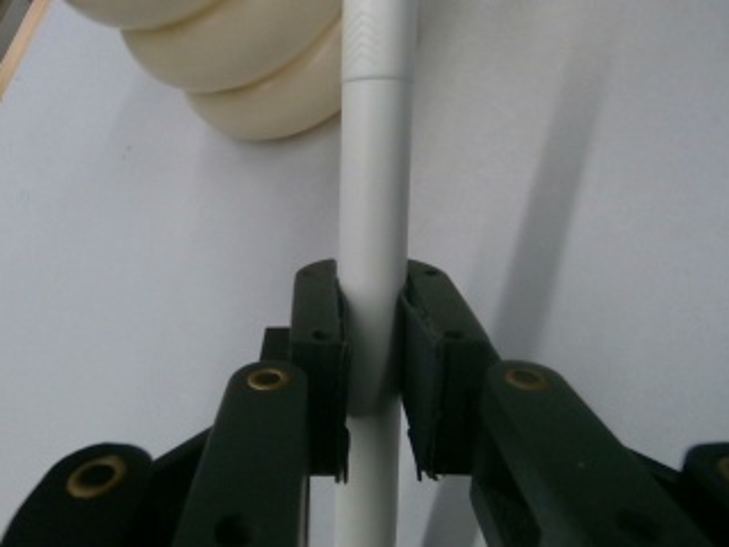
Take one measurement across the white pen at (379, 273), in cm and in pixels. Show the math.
Physical span ~ 1.3 cm
Endpoints: (337, 272), (406, 274)
Span in the image = sqrt((406 - 337)**2 + (274 - 272)**2) = 69 px
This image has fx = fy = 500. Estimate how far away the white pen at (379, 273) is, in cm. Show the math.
Distance = focal length * physical span / span in the image = 500 * 1.3 / 69 = 9.4 cm
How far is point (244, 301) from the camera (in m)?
0.191
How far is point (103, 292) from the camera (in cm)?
23.4
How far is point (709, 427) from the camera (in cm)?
11.4
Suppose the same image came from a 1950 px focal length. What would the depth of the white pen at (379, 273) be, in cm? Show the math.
Distance = focal length * physical span / span in the image = 1950 * 1.3 / 69 = 36.7 cm
